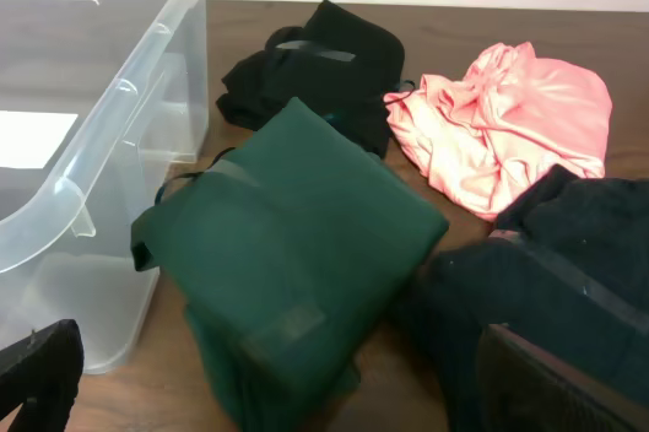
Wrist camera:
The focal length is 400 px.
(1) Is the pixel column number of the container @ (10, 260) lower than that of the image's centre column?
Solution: Yes.
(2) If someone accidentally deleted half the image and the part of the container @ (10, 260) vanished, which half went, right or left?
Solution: Left.
